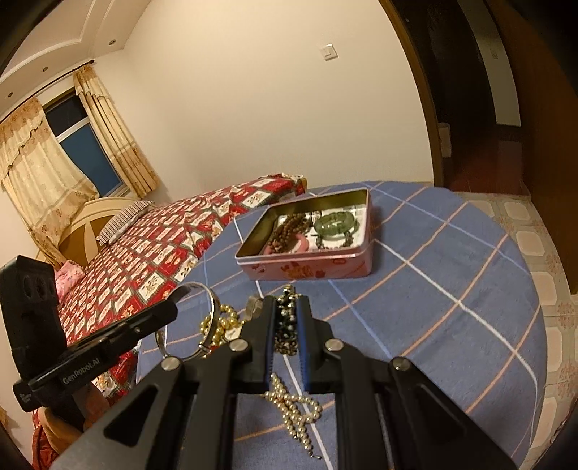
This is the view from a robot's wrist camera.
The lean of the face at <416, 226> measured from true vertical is 90°.
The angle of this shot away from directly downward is 60°.
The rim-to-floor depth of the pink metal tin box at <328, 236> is 1.7 inches.
